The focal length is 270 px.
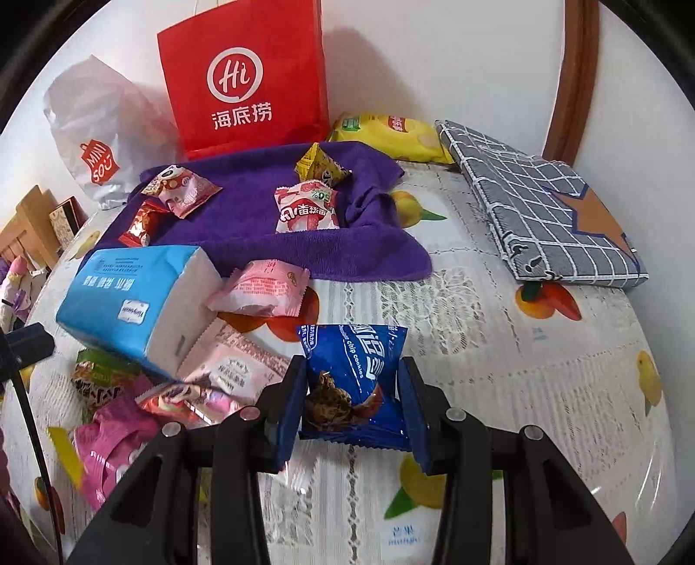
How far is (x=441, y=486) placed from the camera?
0.12 m

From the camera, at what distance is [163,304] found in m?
0.13

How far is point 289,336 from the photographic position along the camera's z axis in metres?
0.18

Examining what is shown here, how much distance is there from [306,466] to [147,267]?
16.5 centimetres

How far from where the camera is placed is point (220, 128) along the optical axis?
0.30 meters

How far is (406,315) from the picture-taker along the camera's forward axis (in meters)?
0.19

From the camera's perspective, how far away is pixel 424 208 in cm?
27.5

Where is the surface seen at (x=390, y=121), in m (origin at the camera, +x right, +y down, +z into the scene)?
(0.058, -0.274, 0.353)

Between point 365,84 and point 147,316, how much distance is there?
0.46m

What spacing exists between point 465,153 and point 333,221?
0.20 meters

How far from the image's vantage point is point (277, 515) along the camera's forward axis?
10.7 cm

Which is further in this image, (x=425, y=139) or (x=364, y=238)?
(x=425, y=139)

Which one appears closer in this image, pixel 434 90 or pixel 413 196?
pixel 413 196

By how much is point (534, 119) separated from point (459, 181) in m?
0.31

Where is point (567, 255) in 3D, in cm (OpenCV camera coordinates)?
(20.9, -3.9, 19.8)

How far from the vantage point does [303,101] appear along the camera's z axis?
273 millimetres

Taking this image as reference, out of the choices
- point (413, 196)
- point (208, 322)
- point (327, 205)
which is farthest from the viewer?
point (413, 196)
